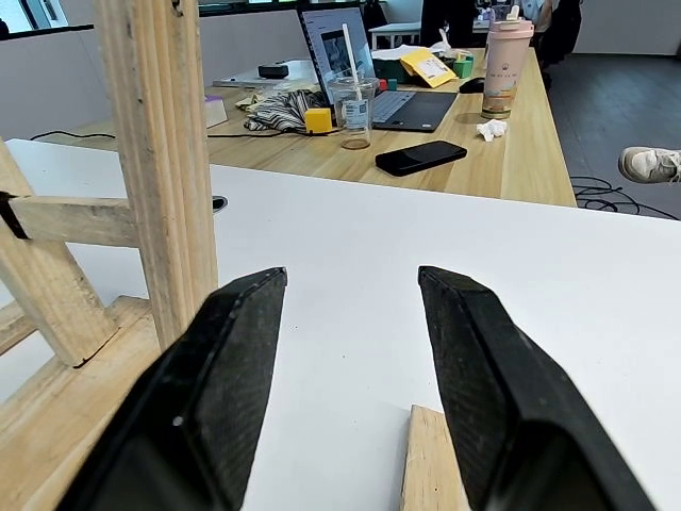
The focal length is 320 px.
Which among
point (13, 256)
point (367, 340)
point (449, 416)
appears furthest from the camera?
point (367, 340)

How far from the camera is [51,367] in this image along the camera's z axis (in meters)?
0.235

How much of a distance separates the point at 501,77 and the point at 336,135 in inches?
14.84

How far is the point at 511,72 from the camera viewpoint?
694 millimetres

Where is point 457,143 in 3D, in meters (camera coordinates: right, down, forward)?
(0.215, -0.239, 0.638)

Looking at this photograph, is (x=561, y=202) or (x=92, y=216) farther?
(x=561, y=202)

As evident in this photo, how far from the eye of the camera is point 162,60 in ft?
0.399

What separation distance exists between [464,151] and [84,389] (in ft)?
2.000

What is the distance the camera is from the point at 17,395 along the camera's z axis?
219 millimetres

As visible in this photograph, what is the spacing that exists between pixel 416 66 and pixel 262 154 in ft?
2.361

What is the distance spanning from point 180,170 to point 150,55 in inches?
1.74

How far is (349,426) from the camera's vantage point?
214 mm

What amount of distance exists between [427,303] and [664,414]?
0.228m

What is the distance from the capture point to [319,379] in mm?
243

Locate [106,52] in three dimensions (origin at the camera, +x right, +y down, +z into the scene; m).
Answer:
(-0.089, -0.078, 0.118)

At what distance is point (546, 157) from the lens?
1.859ft

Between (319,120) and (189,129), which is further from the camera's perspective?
(319,120)

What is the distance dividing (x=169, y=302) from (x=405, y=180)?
1.423ft

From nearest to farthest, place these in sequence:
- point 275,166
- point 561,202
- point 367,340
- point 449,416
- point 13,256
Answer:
point 449,416 → point 13,256 → point 367,340 → point 561,202 → point 275,166

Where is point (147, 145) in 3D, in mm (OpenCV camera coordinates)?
(-82, -49, 132)

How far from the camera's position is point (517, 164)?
1.799 ft

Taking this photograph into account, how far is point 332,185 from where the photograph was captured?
497 mm

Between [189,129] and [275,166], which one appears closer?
[189,129]
